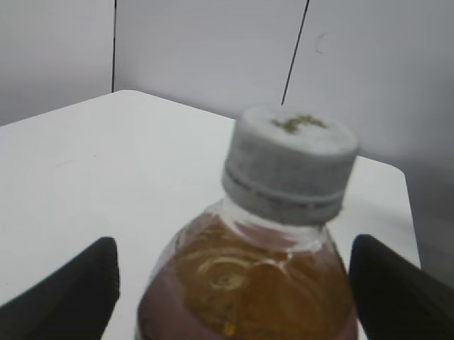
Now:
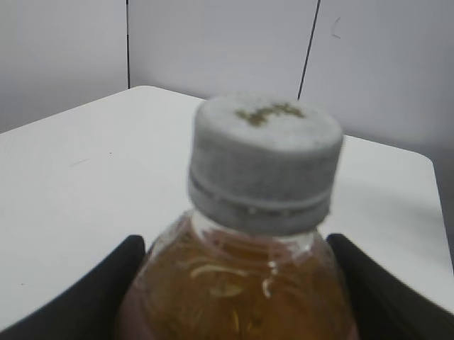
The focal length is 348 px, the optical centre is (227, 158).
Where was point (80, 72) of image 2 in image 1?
[65, 73]
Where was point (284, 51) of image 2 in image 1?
[269, 62]
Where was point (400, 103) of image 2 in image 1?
[377, 118]
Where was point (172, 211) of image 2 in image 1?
[158, 215]
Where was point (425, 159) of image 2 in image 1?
[398, 171]
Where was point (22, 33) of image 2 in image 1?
[8, 31]
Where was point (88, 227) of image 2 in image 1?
[74, 229]
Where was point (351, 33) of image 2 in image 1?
[333, 49]
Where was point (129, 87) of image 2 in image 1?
[113, 91]
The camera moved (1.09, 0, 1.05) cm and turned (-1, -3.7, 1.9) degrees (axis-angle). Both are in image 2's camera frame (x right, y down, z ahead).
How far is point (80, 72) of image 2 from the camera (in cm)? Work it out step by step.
Match in image 1: (65, 73)
Lens distortion: small
Corrected for the turn = (65, 73) rotated by (1, 3.7, -1.9) degrees = (88, 74)
Parallax in x = 88 − 80 = 8 px, too small to triangulate
Depth by eye ≈ 64.6 cm
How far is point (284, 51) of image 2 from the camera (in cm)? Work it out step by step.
Match in image 1: (269, 62)
Lens distortion: small
Corrected for the turn = (269, 62) rotated by (1, 3.7, -1.9) degrees = (289, 53)
Parallax in x = 289 − 284 = 5 px, too small to triangulate
Depth by eye ≈ 59.5 cm
